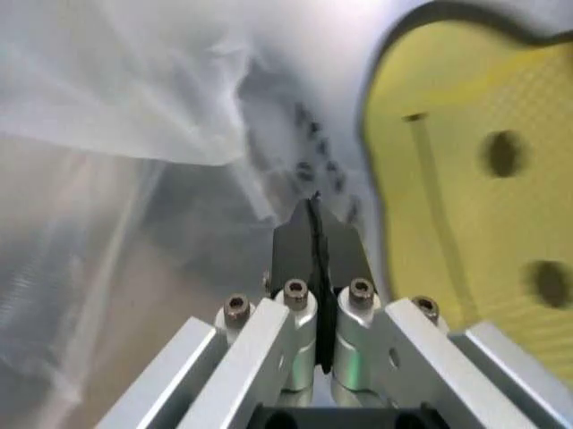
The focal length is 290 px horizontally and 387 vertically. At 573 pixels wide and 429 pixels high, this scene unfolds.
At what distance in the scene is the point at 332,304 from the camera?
0.093 metres

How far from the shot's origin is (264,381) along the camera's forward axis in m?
0.066

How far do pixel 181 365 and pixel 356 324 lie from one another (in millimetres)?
47

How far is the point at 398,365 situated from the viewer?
2.81 inches

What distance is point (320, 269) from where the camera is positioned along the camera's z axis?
4.09 inches

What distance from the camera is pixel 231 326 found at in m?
0.083

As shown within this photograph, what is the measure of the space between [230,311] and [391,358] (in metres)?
0.045

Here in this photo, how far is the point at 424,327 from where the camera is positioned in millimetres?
68

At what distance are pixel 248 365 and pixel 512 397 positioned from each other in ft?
0.181

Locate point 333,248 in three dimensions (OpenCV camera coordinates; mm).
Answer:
(18, 9, 107)

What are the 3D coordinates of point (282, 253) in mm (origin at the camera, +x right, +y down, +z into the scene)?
(-1, 10, 108)

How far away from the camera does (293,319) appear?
7.9cm

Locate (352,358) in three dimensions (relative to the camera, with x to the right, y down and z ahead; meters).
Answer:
(0.020, 0.032, 0.087)

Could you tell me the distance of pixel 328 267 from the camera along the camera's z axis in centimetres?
10.0

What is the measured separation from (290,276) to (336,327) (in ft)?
0.063

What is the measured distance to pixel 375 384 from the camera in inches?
3.23

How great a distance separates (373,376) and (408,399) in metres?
0.015
